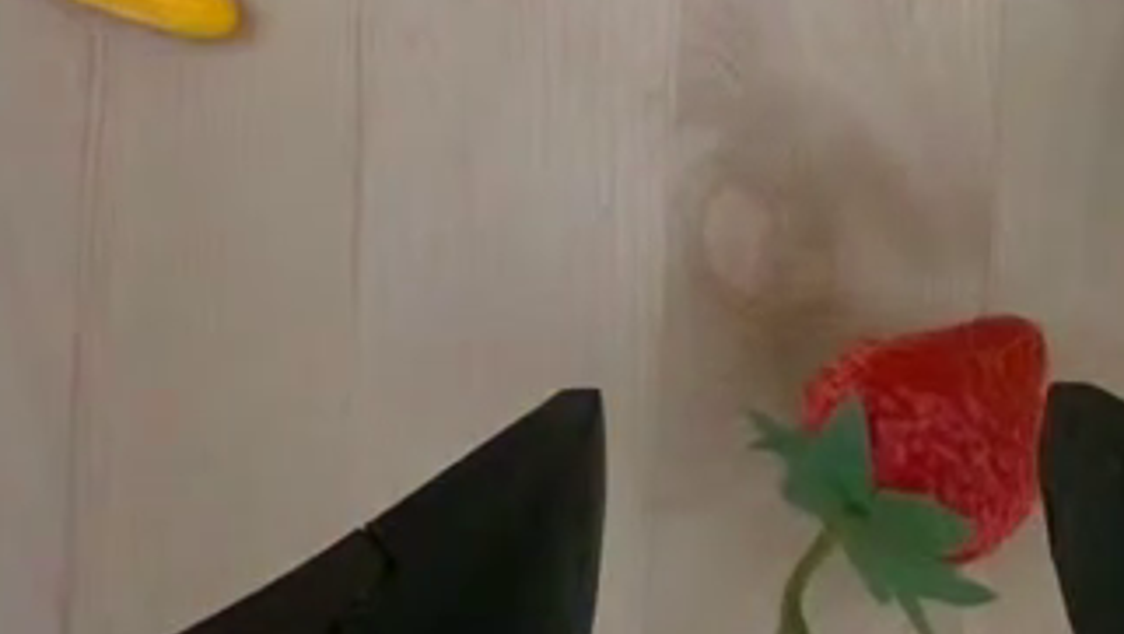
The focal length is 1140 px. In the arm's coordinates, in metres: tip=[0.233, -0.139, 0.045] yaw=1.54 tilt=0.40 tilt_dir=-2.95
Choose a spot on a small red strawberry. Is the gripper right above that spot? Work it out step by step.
Small red strawberry: at (912, 446)
Where the gripper would land: (800, 408)
Error right in the image ≈ 0.013 m
Error up in the image ≈ -0.004 m
Image right, in the arm's axes = (cos(yaw), sin(yaw)) = (cos(1.54), sin(1.54)) = (0.031, 1.000)
Image up, in the arm's axes = (-sin(yaw), cos(yaw)) = (-1.000, 0.031)
Move = error right * image right + error up * image up = 0.013 * (0.031, 1.000) + (-0.004) * (-1.000, 0.031) = (0.004, 0.013) m
New position = tip + move = (0.233, -0.139) + (0.004, 0.013) = (0.237, -0.126) m
Distance to move = sqrt(0.004^2 + 0.013^2) = 0.014 m
Lined up (within 0.02 m)? 0.014 < 0.02, so yes
